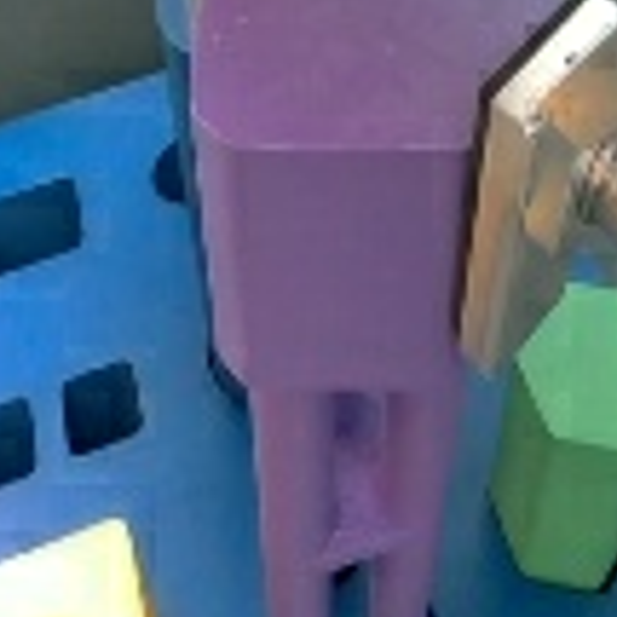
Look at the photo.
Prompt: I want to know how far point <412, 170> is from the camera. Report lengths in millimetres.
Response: Its depth is about 120 millimetres.

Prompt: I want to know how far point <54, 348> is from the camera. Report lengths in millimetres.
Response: Its depth is about 293 millimetres.

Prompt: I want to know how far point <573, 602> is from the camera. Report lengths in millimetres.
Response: Its depth is about 242 millimetres.

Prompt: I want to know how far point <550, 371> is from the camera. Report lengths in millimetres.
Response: Its depth is about 217 millimetres.

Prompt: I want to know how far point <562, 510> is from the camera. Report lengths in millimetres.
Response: Its depth is about 223 millimetres.

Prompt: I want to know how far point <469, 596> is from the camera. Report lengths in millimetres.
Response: Its depth is about 245 millimetres.

